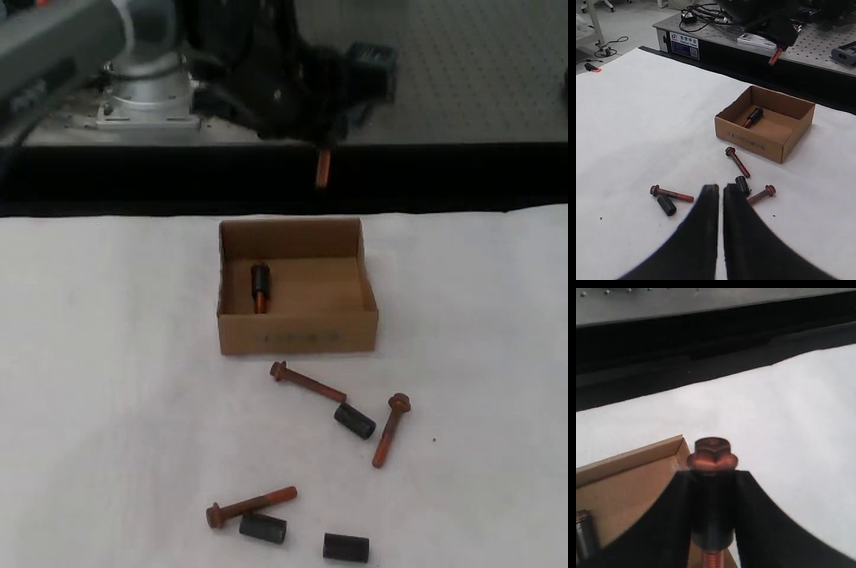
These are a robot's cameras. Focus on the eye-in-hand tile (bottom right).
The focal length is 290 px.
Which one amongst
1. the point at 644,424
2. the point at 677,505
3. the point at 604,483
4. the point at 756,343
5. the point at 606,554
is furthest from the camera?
the point at 756,343

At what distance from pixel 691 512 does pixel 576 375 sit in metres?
0.277

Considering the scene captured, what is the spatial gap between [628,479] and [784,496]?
0.611ft

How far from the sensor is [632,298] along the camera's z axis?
1.103ft

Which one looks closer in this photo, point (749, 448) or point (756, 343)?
point (749, 448)

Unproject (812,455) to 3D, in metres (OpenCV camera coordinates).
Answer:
(0.129, 0.037, 0.393)

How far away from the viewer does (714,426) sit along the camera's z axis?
36.6cm

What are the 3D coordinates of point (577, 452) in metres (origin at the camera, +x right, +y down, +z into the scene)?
(-0.147, 0.025, 0.304)

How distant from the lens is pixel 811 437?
404mm

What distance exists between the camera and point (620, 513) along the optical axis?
0.969 ft

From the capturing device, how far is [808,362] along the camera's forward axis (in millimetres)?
452

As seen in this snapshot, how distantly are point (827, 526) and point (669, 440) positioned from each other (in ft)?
0.739

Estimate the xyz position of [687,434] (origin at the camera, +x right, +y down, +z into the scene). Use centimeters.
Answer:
(-3.5, 0.7, 35.0)

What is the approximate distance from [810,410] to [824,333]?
16.5 centimetres

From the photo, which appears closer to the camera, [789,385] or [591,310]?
[591,310]

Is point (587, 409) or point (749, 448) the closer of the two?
point (587, 409)

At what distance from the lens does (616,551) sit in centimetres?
6.6

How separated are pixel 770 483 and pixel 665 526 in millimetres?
297

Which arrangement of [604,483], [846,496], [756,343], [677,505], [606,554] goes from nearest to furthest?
[606,554] → [677,505] → [604,483] → [846,496] → [756,343]

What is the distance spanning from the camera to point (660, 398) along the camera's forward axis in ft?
1.170

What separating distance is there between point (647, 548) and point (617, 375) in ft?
1.006

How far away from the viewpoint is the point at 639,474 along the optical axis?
314 millimetres

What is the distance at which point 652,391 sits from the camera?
1.165 ft
